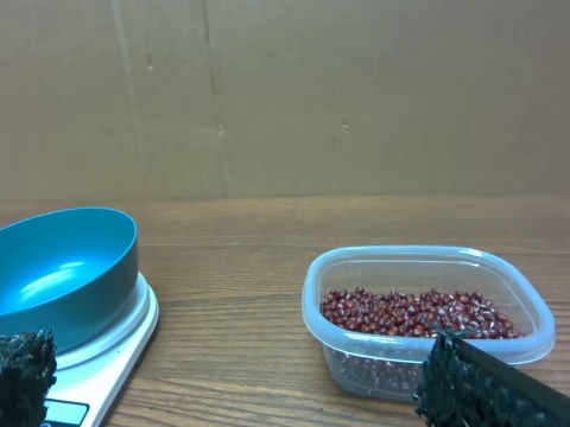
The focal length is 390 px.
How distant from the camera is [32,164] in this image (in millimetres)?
665

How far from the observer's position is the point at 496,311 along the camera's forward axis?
30.8 cm

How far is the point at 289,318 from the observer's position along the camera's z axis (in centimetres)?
37.6

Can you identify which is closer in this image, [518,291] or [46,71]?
[518,291]

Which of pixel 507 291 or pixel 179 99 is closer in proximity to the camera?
pixel 507 291

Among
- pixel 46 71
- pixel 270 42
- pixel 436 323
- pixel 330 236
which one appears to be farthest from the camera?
pixel 46 71

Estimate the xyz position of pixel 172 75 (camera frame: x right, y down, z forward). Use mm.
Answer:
(-174, -214, 577)

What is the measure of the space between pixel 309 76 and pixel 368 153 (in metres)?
0.146

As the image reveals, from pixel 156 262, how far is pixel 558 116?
57.1 centimetres

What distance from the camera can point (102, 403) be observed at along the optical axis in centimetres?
26.9

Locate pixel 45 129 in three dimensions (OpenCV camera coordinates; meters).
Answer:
(-0.422, -0.148, 0.634)

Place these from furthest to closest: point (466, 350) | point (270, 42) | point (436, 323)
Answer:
1. point (270, 42)
2. point (436, 323)
3. point (466, 350)

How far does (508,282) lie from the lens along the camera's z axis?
0.307 meters

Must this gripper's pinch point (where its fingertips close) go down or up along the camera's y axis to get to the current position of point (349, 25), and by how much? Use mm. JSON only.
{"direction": "up", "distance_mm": 289}

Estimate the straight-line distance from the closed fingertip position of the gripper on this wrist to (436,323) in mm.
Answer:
239

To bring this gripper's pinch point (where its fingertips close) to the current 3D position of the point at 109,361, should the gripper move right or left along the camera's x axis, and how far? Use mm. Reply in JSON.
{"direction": "left", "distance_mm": 134}

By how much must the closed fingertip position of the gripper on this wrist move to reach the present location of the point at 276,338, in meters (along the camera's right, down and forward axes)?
(0.001, 0.080, 0.257)

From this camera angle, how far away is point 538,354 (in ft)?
0.796

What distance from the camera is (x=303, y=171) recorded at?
0.622m

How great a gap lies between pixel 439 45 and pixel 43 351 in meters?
0.578

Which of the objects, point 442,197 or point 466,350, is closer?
point 466,350

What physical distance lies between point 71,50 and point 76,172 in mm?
210

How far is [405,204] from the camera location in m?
0.591

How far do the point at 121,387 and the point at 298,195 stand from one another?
40.8cm

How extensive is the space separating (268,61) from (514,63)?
12.80 inches

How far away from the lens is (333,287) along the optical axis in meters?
0.344

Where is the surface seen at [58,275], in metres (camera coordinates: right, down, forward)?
(-0.235, 0.065, 0.376)
